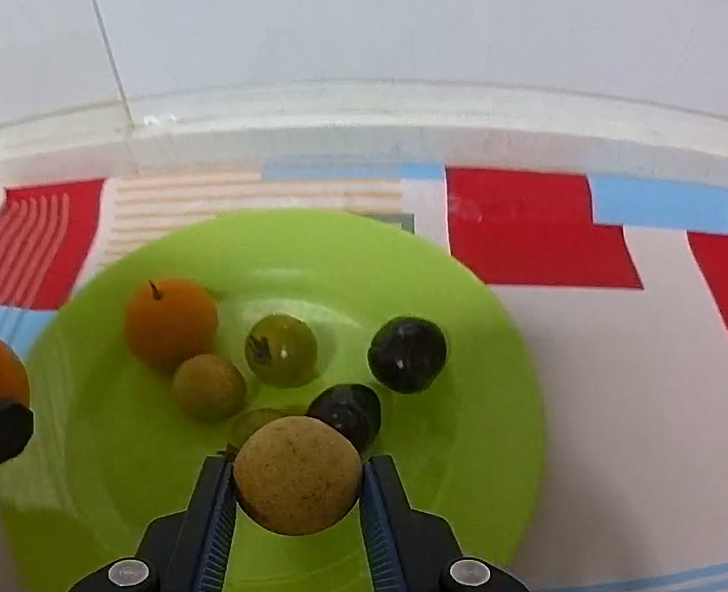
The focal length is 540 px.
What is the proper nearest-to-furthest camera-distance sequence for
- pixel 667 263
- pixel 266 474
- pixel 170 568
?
pixel 170 568 < pixel 266 474 < pixel 667 263

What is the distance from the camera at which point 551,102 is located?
0.279 m

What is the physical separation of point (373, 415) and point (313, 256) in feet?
0.304

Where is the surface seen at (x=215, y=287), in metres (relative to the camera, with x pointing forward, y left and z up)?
(0.244, 0.069, 0.004)

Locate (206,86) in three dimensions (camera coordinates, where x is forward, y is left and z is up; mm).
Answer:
(281, 87, 121)

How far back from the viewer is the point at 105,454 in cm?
18.9

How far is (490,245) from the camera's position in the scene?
272mm

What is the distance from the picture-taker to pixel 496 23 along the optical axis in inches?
9.83

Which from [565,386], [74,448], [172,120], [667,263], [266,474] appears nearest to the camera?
[266,474]

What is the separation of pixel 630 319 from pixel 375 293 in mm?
127

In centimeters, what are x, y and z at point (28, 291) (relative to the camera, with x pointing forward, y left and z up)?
(25.6, 18.6, 0.5)

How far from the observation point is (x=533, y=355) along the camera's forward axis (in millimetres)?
228

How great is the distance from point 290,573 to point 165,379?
99mm

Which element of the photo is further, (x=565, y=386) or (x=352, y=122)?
(x=352, y=122)

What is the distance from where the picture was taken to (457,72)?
10.75 inches

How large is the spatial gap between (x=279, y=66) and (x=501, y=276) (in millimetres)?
162

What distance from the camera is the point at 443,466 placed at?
18.4 cm

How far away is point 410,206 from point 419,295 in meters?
0.070

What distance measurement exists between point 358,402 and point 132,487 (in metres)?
0.093

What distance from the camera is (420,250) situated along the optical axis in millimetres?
243

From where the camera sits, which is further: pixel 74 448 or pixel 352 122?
pixel 352 122

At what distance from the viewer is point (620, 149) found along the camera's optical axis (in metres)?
0.281

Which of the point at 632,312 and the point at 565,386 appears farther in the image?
the point at 632,312
